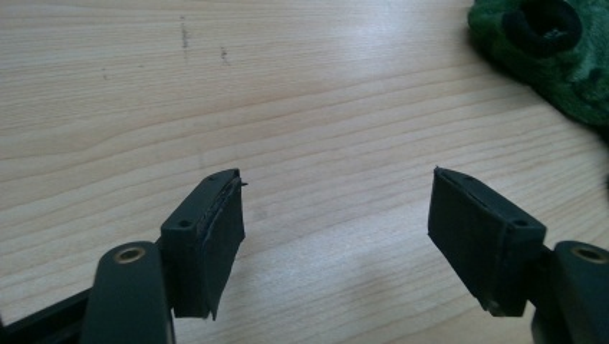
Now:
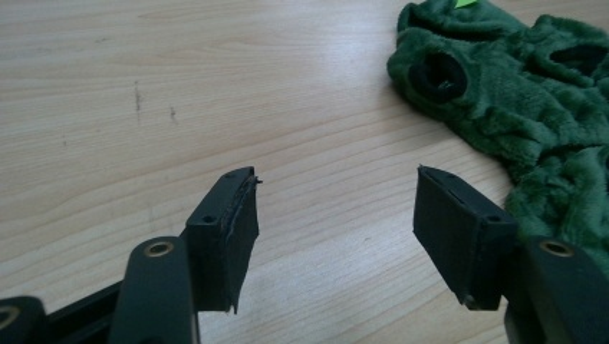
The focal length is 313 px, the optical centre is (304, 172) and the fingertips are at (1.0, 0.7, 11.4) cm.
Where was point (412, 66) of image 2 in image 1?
[506, 14]
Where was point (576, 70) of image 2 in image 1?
out of view
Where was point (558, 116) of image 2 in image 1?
out of view
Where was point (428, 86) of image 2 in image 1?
[531, 35]
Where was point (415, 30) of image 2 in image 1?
out of view
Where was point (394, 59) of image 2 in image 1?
[478, 9]
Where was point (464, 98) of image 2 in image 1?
[575, 51]
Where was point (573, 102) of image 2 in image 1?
out of view
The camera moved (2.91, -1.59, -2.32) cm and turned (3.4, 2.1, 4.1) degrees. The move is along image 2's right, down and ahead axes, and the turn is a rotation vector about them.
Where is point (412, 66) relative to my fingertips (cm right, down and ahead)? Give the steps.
In image 1: (506, 14)
Lens distortion: small
With the camera's turn undone = (506, 14) rotated by (-3.4, -2.1, -4.1) degrees = (474, 27)
Disparity in x = 474 - 412 = 62 px
Pixels from centre = 474 - 304 = 170 px
Depth = (focal length × move right - pixels from centre × move ahead) / disparity = (313 × 2.91 - 170 × (-2.32)) / 62 = (910.83 - (-394.4)) / 62 = 1305.23 / 62 = 21.1 cm
Right of the camera = (x - centre x) × depth / focal length = (412 - 304) × 21.1 / 313 = 7.3 cm
Down from the camera = (y - centre y) × depth / focal length = (66 - 172) × 21.1 / 313 = -7.1 cm
Offset = (right, down, depth) - fingertips = (7.3, -7.1, 21.1) - (1.0, 0.7, 11.4) = (6.3, -7.8, 9.7) cm
Between the fingers? no
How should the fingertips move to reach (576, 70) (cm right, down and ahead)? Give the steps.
In image 1: out of view, so can't triangulate
Depth by eye ≈ 21.4 cm
Right of the camera ≈ 18.8 cm
Down from the camera ≈ -7.0 cm
Offset = (right, down, depth) - fingertips = (18.8, -7.0, 21.4) - (1.0, 0.7, 11.4) = (17.8, -7.7, 10.0) cm
Between the fingers? no
